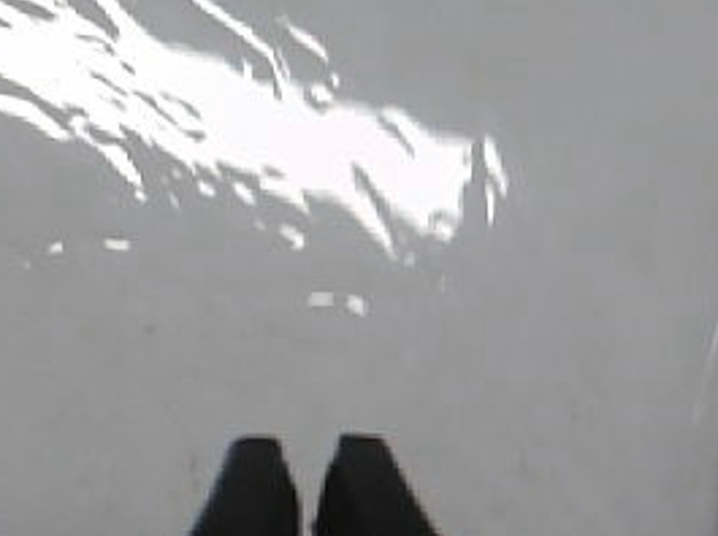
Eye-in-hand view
Input: distance from camera to the surface at (383, 96)? Say it as you would aloud.
Output: Thirty-one centimetres
Input: the depth at the surface at (537, 402)? Say it as you would aloud.
Output: Thirty-two centimetres
Input: Can you tell how far the surface at (307, 372) is from the camera? Say it as you would aloud.
Output: Twenty-nine centimetres
Input: Is the camera more than 70 centimetres away from the surface at (475, 85)?
Output: No
Input: Give the depth of the surface at (340, 383) relative to the camera. Say it as you would aloud.
Output: Twenty-nine centimetres
Input: Depth estimate for the surface at (478, 174), please. Say it as you would aloud.
Output: Thirty-two centimetres
Input: How much distance separates the camera from the surface at (478, 402)? Say it as you would aloud.
Output: Thirty-one centimetres
Input: How far are the surface at (475, 85) and the surface at (340, 383) from each other? Say it as you would aloud.
Output: Eight centimetres
